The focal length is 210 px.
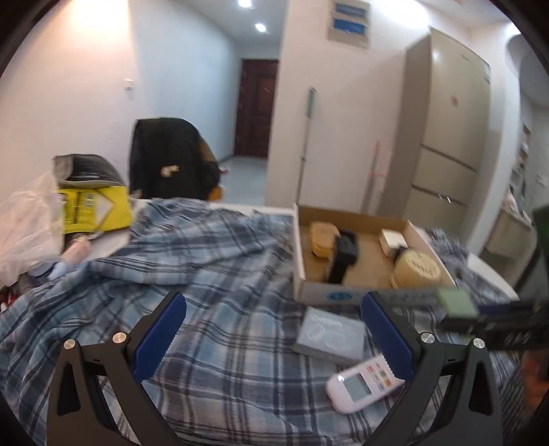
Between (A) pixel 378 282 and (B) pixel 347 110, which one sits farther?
(B) pixel 347 110

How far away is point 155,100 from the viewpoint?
1585 mm

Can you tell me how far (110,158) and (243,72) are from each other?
3.397m

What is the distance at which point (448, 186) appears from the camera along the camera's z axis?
941mm

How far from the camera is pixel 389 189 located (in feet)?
4.545

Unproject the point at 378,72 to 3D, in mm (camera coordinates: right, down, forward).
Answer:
(773, -1179, 1087)

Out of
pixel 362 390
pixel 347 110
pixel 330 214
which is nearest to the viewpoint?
pixel 362 390

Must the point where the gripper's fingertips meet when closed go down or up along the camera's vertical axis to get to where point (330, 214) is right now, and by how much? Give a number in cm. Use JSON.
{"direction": "up", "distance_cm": 6.5}

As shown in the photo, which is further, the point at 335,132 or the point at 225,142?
the point at 225,142

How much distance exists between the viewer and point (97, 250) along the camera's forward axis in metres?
0.246

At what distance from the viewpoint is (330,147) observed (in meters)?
1.447

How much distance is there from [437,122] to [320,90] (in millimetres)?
848

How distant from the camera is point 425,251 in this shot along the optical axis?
0.300 m

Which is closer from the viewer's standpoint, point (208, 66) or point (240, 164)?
point (208, 66)

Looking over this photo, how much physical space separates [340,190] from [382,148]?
1.572 feet

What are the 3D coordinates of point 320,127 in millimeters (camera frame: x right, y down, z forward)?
(341, -766, 1395)

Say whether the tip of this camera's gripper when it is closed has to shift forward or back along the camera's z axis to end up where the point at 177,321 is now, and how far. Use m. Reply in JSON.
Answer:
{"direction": "back", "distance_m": 0.040}

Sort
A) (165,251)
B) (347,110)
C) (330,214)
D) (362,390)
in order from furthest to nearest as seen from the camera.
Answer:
(347,110)
(330,214)
(165,251)
(362,390)

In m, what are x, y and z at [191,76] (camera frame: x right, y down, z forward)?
(-1.058, -1.986, 1.999)

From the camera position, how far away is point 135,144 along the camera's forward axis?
1049 millimetres

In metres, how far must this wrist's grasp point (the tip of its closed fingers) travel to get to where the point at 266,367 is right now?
0.093

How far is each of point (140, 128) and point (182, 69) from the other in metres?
1.493

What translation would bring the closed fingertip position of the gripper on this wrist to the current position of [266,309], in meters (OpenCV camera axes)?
(-0.008, 0.048, 0.084)

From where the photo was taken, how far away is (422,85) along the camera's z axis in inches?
31.23

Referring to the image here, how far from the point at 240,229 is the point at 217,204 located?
141 millimetres

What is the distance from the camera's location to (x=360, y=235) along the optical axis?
1.218ft

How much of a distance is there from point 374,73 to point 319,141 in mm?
730
